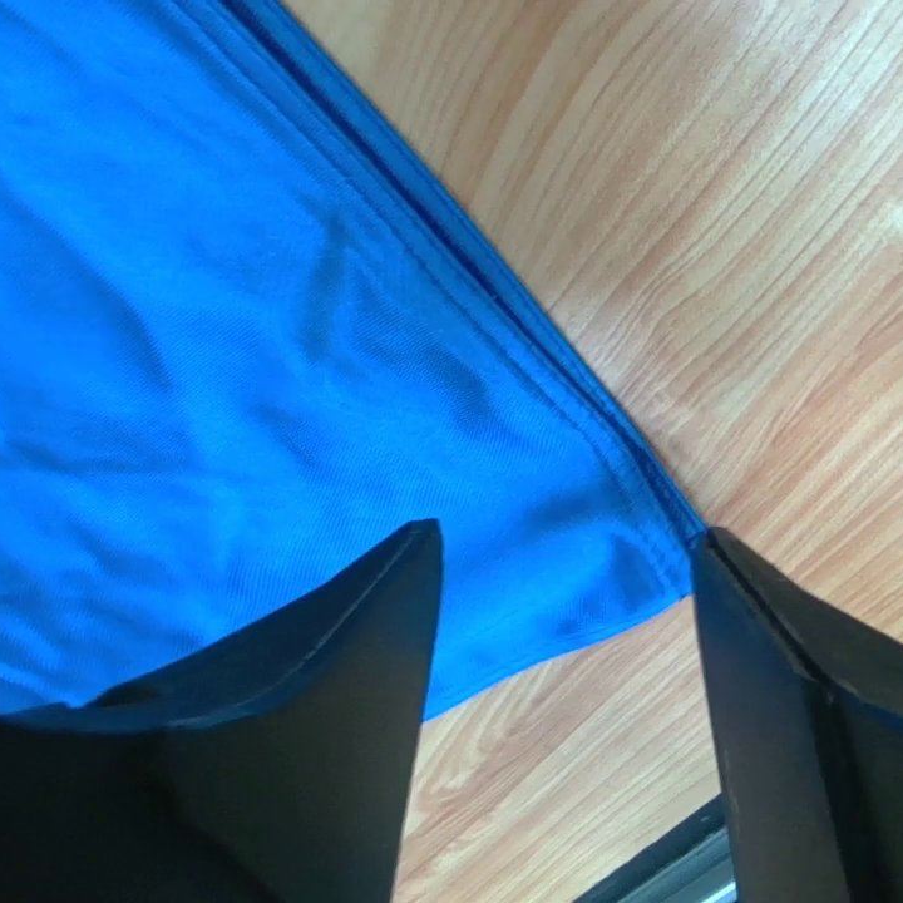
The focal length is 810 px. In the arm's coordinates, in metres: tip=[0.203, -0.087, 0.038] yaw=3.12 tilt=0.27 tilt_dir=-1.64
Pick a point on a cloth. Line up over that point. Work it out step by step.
Cloth: pixel (173, 355)
Where the gripper would land: (564, 454)
Gap right in the picture ≈ -0.076 m
Gap up in the picture ≈ 0.025 m
Picture right, in the arm's axes = (cos(yaw), sin(yaw)) = (cos(3.12), sin(3.12)) = (-1.000, 0.022)
Picture up, in the arm's axes = (-sin(yaw), cos(yaw)) = (-0.022, -1.000)
Move = gap right * picture right + gap up * picture up = -0.076 * (-1.000, 0.022) + 0.025 * (-0.022, -1.000) = (0.075, -0.027) m
New position = tip + move = (0.203, -0.087) + (0.075, -0.027) = (0.278, -0.114) m
Length of the move = sqrt(0.075^2 + (-0.027)^2) = 0.080 m
Lined up before moving (within 0.02 m)? 0.080 >= 0.02, so no
